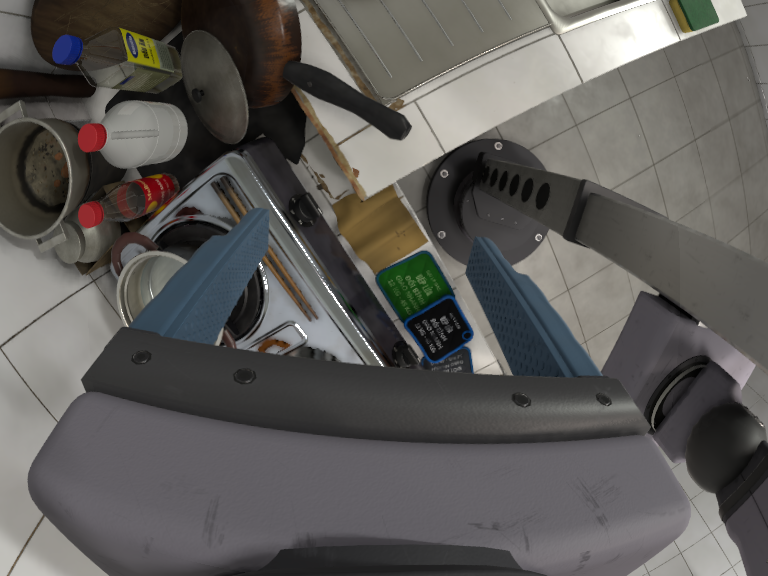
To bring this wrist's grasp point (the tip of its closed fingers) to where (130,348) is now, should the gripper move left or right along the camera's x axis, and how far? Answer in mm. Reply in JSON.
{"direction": "left", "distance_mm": 48}

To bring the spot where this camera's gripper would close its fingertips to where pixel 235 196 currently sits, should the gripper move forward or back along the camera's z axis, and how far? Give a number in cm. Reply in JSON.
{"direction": "forward", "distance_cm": 31.2}

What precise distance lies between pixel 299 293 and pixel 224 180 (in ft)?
0.688

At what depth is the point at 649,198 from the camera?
1.297 meters

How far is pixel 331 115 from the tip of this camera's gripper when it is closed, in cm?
34.7

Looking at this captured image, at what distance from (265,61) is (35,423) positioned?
57.2 cm

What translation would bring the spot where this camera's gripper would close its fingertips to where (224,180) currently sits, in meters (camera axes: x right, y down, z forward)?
(-0.228, -0.133, 0.301)

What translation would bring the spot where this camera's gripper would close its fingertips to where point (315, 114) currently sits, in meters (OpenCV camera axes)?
(-0.086, -0.212, 0.267)

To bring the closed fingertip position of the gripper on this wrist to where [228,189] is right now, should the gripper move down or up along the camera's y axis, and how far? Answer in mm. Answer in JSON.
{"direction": "up", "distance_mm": 120}

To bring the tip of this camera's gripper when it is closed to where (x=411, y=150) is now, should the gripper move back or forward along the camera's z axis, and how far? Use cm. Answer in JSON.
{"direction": "forward", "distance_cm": 29.0}

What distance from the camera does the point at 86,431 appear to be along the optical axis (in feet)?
0.156

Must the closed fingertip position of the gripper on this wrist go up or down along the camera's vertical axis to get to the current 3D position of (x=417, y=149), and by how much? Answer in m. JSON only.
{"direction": "up", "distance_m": 0.165}

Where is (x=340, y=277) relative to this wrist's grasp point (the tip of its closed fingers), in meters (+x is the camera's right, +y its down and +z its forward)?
(-0.063, 0.009, 0.404)

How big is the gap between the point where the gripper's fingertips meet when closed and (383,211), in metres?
0.439

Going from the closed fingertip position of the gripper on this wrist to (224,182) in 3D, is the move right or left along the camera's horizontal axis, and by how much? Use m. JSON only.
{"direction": "left", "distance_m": 0.228}

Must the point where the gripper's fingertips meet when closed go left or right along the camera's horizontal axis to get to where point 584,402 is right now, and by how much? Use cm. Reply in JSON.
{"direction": "right", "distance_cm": 5.4}

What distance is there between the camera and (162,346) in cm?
7.2

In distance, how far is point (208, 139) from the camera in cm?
57.3

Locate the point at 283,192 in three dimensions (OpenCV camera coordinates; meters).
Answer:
(-0.155, -0.147, 0.556)

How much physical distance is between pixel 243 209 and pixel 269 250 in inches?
2.92
